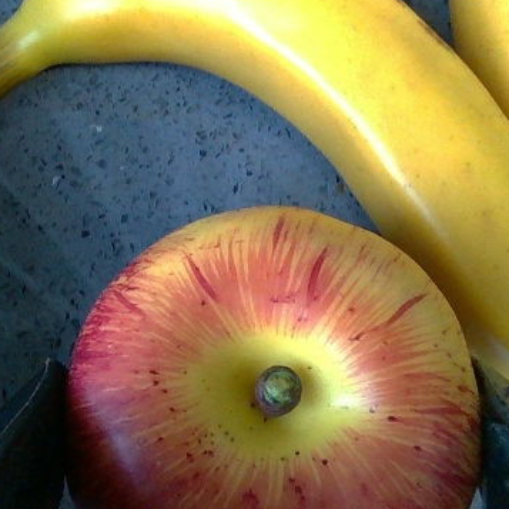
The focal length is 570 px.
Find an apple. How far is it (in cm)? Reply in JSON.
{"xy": [274, 394], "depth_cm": 8.0}
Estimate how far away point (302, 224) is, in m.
0.089
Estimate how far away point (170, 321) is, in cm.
8.4
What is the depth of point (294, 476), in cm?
7.7
